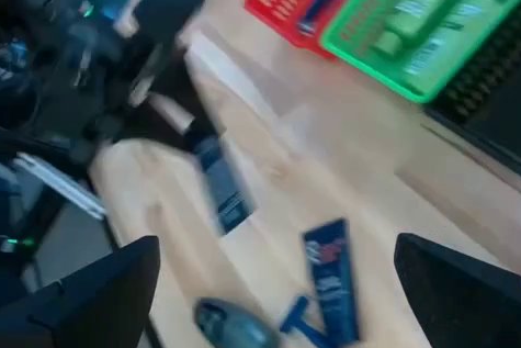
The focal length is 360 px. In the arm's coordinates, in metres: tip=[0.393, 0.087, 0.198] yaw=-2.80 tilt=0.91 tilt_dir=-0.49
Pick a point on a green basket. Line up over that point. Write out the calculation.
Green basket: pixel (354, 30)
Going straight down, the gripper lands at: (450, 274)
Gap right in the image: about -0.041 m
Gap up in the image: about 0.210 m
Image right, in the arm's axes = (cos(yaw), sin(yaw)) = (cos(-2.80), sin(-2.80)) = (-0.942, -0.335)
Image up, in the arm's axes = (-sin(yaw), cos(yaw)) = (0.335, -0.942)
Move = gap right * image right + gap up * image up = -0.041 * (-0.942, -0.335) + 0.210 * (0.335, -0.942) = (0.109, -0.184) m
Goal = tip + move = (0.393, 0.087) + (0.109, -0.184) = (0.502, -0.097) m
Length of the move = sqrt(0.109^2 + (-0.184)^2) = 0.214 m
Lined up to begin with (within 0.02 m)? 0.214 >= 0.02, so no
